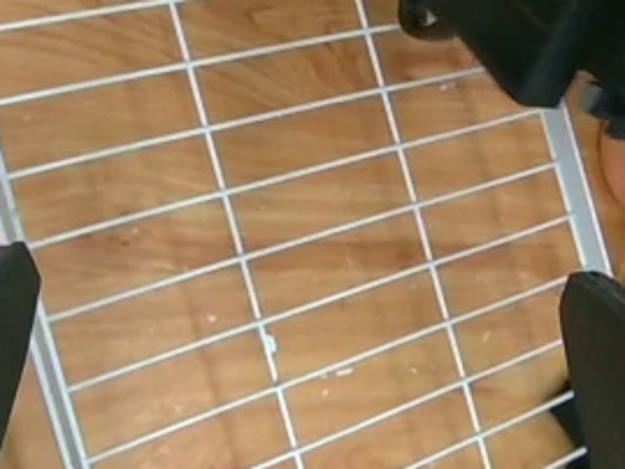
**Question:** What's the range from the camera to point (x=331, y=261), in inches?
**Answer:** Around 16.8 in.

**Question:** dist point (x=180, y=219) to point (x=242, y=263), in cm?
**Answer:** Around 3.4 cm.

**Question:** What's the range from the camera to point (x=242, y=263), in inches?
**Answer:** Around 15.9 in.

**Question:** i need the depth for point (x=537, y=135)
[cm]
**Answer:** Around 48.6 cm.

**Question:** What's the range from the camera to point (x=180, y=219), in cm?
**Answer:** Around 39.3 cm.

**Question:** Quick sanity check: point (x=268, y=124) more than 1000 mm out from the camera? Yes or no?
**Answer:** No.

